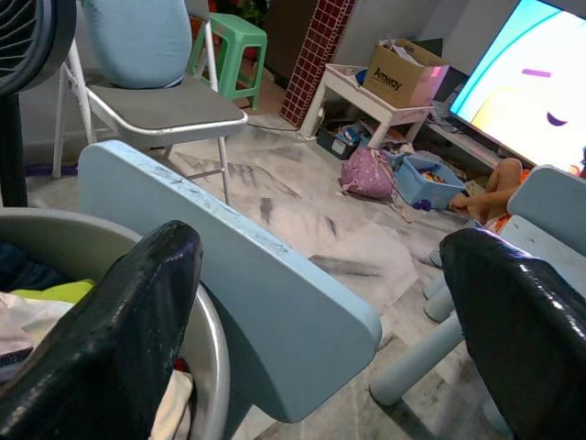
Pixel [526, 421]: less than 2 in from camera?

No

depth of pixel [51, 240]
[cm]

About 39.1 cm

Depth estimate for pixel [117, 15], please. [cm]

About 94.4 cm

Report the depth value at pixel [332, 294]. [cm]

About 35.2 cm

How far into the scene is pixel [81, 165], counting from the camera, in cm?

About 44.0 cm

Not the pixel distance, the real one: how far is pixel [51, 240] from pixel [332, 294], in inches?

About 11.9 in

